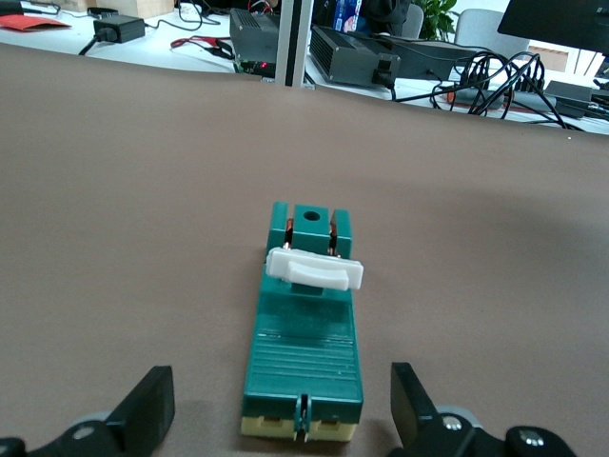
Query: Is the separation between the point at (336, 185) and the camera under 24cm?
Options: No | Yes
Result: No
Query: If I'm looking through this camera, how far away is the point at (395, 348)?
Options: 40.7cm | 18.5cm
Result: 18.5cm
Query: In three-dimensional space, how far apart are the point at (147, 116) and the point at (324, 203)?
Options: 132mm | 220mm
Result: 220mm
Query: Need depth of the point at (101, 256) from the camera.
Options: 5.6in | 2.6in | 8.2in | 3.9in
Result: 8.2in
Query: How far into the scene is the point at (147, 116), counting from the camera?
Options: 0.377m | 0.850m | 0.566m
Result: 0.377m
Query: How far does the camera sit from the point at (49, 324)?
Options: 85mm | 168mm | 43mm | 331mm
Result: 168mm
